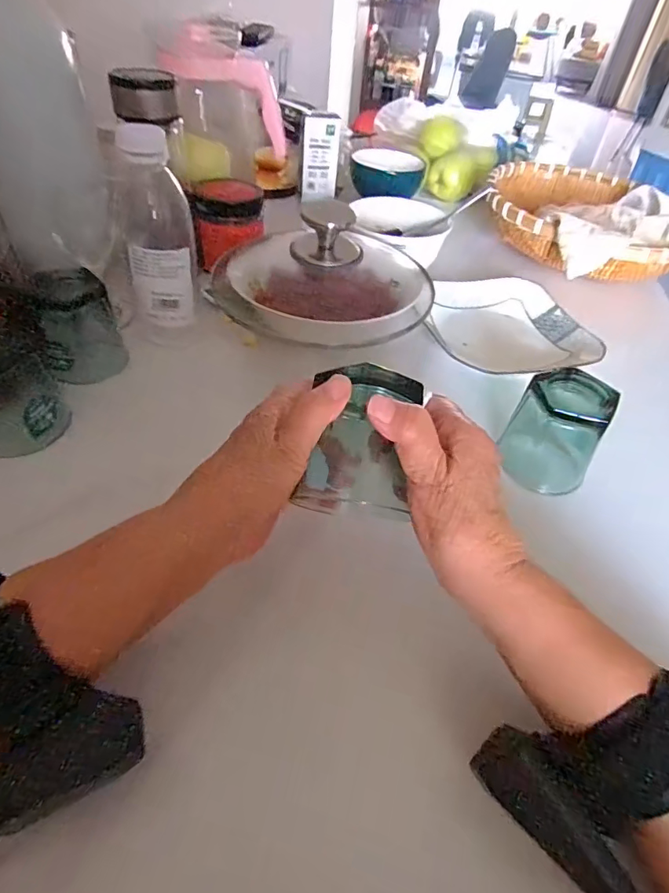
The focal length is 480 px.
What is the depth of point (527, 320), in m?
0.537
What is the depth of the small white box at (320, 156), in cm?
73.0
